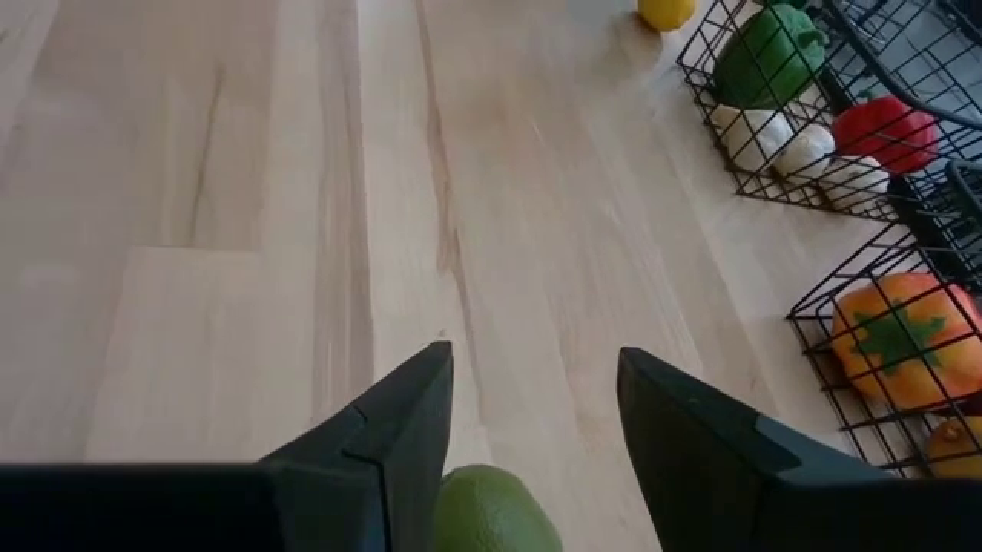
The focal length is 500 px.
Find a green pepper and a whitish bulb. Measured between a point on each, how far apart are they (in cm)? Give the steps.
Green pepper: pixel (772, 55), depth ≈ 40.6 cm
Whitish bulb: pixel (755, 129), depth ≈ 38.9 cm
Offset in the image plane ≈ 7.1 cm
Depth offset = 40.6 - 38.9 = 1.7 cm
Total distance = √(offset in the image plane² + depth offset²) = √(7.1² + 1.7²) = 7.3 cm
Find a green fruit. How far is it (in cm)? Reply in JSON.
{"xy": [493, 520], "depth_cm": 15.8}
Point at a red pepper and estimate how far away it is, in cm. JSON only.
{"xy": [901, 140], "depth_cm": 43.8}
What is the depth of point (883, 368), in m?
0.289
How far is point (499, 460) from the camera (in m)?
0.211
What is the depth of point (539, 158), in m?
0.319
